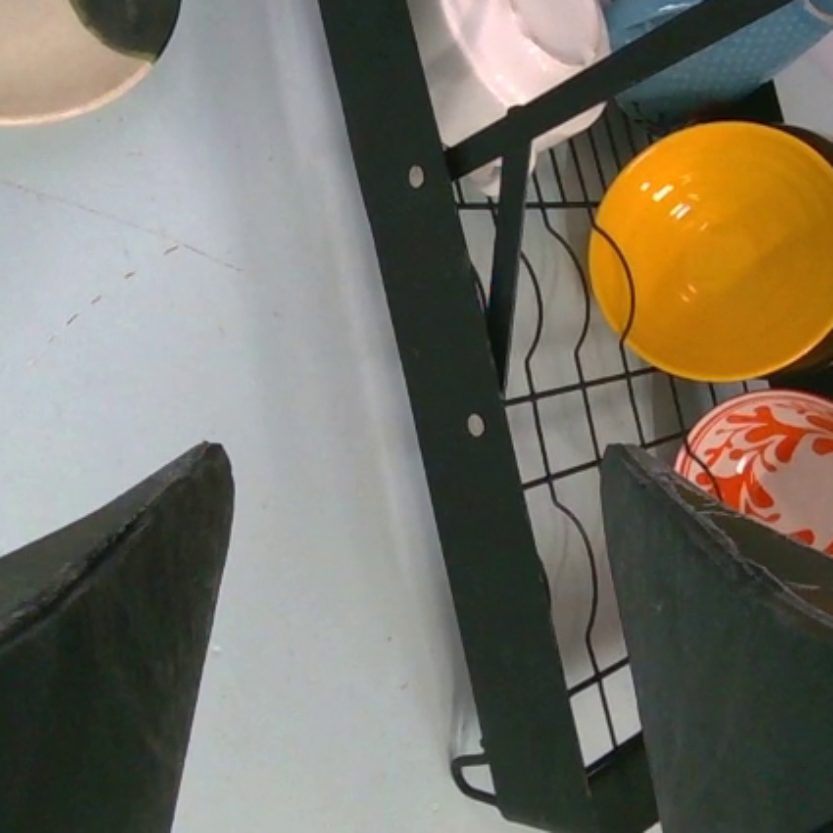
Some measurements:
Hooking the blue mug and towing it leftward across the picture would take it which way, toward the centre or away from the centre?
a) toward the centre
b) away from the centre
a
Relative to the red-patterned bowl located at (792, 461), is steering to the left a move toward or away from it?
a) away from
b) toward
a
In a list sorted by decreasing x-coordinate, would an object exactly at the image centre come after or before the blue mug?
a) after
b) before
a
